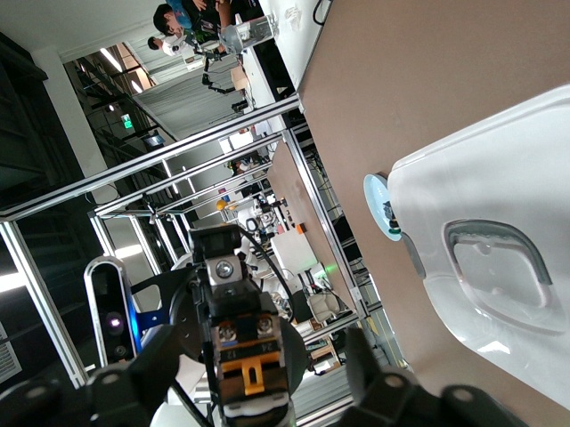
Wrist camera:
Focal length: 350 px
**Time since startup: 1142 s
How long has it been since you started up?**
1142 seconds

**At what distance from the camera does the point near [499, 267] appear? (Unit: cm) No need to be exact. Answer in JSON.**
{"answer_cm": 27}

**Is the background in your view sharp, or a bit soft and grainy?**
A bit soft and grainy

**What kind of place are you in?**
It looks like an indoor workshop or robotics lab with metal frames and tables.

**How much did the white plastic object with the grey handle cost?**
I can't tell from the photo.

